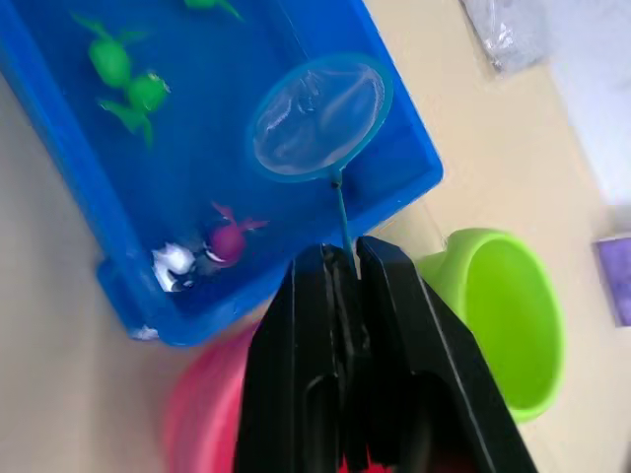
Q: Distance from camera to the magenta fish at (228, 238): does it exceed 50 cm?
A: No
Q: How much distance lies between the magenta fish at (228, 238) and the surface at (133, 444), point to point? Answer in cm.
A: 11.5 cm
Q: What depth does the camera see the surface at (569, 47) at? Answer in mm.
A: 557 mm
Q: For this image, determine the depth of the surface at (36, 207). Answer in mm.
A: 187 mm
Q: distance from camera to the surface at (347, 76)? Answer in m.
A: 0.190 m
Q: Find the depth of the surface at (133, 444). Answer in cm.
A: 19.2 cm
